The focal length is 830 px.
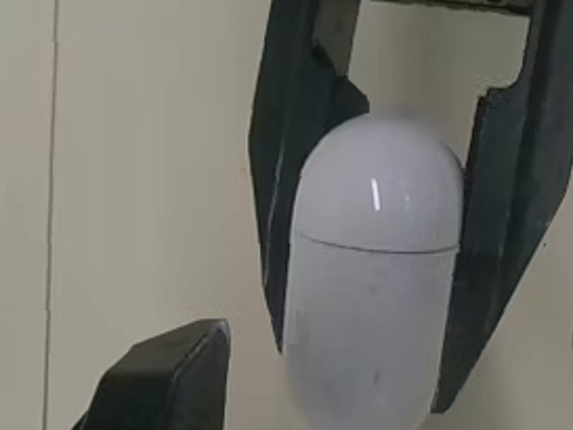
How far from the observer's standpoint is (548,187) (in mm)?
118

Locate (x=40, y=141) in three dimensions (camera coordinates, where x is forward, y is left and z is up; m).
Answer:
(0.312, 0.090, 0.026)

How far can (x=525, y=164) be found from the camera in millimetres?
118

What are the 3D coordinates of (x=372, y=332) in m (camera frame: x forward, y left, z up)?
(0.107, -0.011, -0.015)

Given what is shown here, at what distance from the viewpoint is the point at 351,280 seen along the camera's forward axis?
0.107 m

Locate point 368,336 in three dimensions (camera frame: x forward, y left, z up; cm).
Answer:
(10.7, -1.1, -1.6)

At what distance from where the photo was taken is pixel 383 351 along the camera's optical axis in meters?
0.107

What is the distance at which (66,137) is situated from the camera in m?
0.307

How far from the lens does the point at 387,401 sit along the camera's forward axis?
0.108m

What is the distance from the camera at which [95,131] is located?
0.994 ft

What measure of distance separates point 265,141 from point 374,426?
0.157 feet

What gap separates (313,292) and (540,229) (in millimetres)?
34

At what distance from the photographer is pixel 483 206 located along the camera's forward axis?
0.384ft

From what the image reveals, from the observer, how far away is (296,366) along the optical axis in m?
0.111
